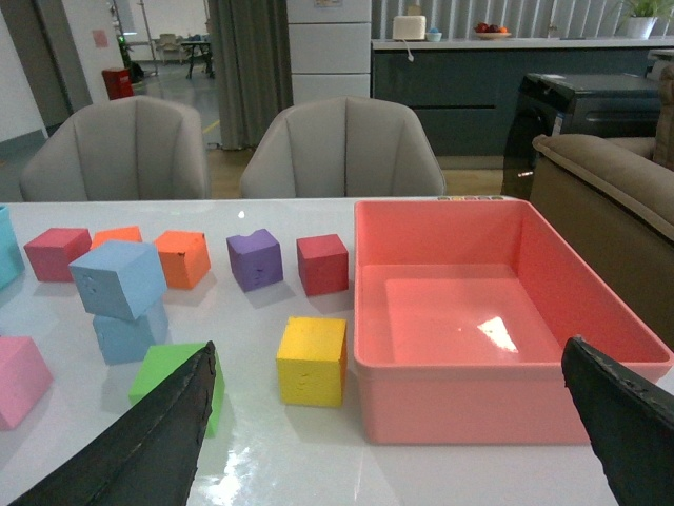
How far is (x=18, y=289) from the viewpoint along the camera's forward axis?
60.2cm

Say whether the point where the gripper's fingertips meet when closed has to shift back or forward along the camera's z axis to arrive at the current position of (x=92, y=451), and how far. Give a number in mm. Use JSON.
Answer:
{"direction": "back", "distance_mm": 33}

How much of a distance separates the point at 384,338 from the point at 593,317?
0.219 m

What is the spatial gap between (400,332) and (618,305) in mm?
225

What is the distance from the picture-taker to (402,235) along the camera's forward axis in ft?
2.015

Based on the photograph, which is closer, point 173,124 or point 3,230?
point 3,230

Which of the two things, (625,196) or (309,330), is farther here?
(625,196)

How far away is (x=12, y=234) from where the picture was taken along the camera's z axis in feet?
2.017

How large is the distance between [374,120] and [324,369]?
30.38 inches

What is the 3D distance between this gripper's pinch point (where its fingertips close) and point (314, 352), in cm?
29.5

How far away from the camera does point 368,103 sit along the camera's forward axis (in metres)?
1.032

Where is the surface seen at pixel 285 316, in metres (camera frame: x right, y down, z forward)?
(-0.066, 0.075, 0.539)

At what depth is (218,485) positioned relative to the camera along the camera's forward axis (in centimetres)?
34.8

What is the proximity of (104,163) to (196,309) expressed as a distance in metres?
0.727

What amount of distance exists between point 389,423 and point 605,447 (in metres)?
0.285

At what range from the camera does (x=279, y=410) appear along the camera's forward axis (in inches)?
16.23

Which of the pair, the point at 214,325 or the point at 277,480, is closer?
the point at 277,480

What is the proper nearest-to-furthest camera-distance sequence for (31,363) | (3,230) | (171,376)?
(171,376) < (31,363) < (3,230)

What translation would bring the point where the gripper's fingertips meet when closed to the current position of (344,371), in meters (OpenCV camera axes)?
(0.000, 0.093, 0.327)

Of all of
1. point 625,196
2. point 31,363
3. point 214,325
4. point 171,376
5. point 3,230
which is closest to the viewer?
point 171,376

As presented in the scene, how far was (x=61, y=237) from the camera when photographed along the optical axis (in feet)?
1.989

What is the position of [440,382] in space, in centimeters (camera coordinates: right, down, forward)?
(7.9, 9.5, 32.2)

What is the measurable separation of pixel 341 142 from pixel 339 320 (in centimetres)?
70.3

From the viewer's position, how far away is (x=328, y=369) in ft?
1.255

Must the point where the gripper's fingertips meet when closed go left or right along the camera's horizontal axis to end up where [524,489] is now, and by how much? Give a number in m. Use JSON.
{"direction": "right", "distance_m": 0.145}

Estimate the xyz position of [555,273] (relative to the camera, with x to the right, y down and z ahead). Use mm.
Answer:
(259, 18, 495)

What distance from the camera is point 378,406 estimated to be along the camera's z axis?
0.340 m
